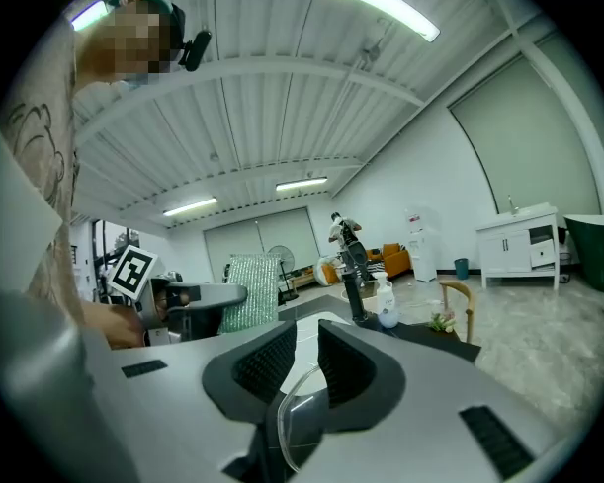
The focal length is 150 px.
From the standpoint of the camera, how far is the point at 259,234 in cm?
449.4

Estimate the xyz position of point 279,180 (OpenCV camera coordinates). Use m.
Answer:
(-0.545, -1.464, 3.401)

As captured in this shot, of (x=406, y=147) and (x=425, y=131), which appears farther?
(x=406, y=147)

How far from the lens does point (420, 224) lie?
2.126 meters

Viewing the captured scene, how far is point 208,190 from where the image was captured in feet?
8.021

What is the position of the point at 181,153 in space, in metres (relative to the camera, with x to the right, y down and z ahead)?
(-1.754, -1.293, 1.656)

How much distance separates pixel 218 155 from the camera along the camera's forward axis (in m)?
2.023

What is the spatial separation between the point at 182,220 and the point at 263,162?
3060mm

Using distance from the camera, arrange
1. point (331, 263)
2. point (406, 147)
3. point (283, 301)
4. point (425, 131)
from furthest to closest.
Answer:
point (331, 263) > point (283, 301) > point (406, 147) > point (425, 131)

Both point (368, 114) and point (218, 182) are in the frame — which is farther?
point (218, 182)

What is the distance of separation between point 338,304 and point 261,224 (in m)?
4.188

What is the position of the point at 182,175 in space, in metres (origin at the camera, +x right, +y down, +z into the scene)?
(-2.071, -1.163, 2.078)

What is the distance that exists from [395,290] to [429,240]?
1049 mm

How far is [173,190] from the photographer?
2305 mm

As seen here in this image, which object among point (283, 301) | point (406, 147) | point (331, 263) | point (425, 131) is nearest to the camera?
point (425, 131)

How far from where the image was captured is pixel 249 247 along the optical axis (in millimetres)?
4391

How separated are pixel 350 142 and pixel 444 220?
7.340ft

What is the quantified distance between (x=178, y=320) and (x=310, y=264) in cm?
459.2

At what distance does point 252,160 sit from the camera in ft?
7.969

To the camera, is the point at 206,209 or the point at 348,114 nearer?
the point at 348,114

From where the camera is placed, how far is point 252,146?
2.099m

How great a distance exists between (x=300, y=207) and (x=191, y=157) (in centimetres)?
335.1

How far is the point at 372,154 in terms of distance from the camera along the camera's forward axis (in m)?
2.776
